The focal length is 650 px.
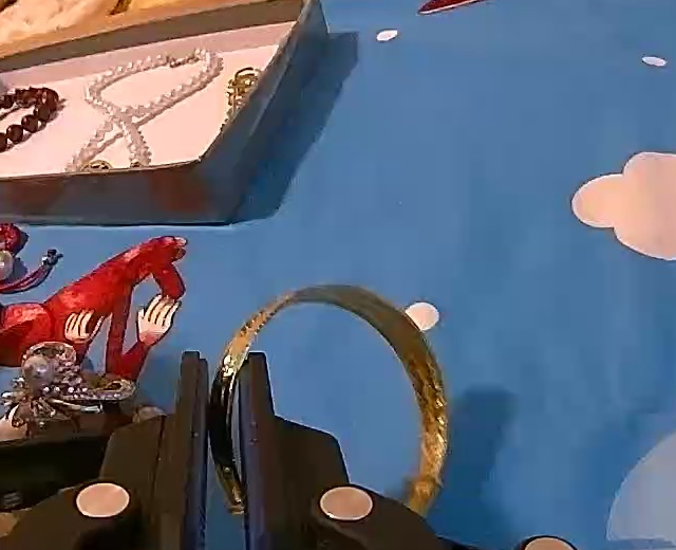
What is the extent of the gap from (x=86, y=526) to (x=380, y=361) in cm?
13.6

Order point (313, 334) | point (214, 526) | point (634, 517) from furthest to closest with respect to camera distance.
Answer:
point (313, 334) > point (214, 526) > point (634, 517)

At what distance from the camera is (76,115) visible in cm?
38.3

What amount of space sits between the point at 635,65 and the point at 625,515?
221 mm

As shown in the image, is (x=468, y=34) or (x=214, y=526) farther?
(x=468, y=34)

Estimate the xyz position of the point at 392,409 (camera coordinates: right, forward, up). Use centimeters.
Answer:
(1.6, 18.4, -3.8)

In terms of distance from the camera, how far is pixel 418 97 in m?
0.303

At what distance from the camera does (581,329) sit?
188 mm

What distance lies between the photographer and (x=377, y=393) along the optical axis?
18.9 centimetres

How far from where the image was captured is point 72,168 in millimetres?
326

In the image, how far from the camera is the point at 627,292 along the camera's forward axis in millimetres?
192

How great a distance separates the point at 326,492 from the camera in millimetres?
81

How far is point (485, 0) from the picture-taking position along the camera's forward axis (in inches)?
14.26

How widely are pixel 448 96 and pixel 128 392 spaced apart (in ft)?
0.645

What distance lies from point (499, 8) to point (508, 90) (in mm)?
93

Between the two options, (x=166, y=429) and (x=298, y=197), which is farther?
(x=298, y=197)

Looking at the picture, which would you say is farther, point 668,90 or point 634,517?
point 668,90

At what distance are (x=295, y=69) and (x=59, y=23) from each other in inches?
32.68

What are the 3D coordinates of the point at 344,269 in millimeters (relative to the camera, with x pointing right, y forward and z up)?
(2, 231, 2)

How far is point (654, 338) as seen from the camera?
0.583 ft

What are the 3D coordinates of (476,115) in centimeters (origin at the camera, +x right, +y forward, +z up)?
(6.3, 28.1, 6.9)

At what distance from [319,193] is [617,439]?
0.515 feet

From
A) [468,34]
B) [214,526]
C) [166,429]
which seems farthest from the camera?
[468,34]
